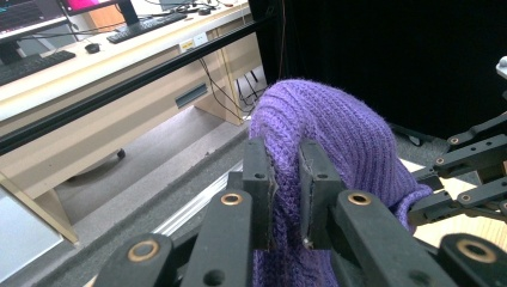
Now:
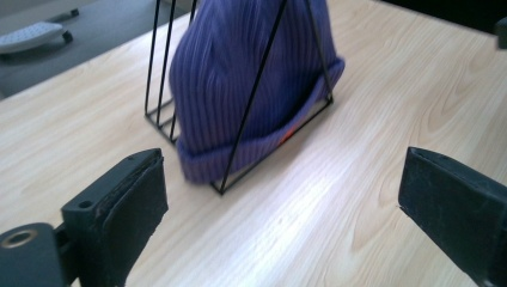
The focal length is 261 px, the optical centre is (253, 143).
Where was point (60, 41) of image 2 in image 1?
[115, 158]
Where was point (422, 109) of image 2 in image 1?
out of view
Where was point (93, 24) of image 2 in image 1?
[142, 138]
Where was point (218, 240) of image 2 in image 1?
out of view
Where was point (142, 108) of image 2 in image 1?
out of view
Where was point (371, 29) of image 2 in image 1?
hidden
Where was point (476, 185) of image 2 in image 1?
on the gripper
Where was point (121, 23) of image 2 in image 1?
[165, 135]
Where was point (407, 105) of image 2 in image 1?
out of view
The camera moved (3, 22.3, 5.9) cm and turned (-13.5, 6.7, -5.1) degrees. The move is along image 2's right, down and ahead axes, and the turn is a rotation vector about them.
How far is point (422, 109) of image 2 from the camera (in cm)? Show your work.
In image 1: out of view, so can't triangulate
Depth ≈ 33.1 cm
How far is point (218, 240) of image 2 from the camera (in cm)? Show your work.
In image 1: out of view, so can't triangulate
Depth ≈ 24.1 cm
